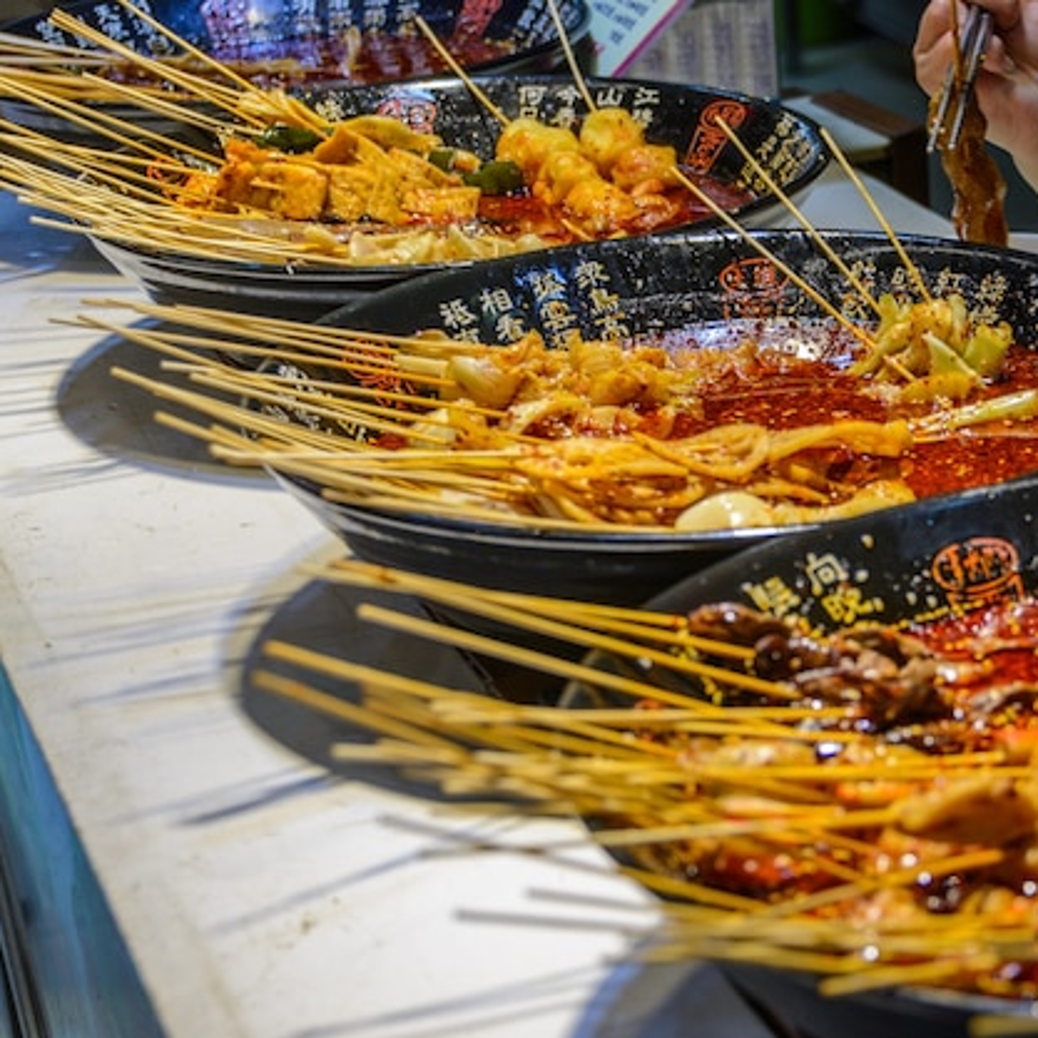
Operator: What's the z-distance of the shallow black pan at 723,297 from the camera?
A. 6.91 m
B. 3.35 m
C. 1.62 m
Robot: C
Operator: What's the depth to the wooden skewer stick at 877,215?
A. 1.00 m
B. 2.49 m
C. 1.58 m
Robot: C
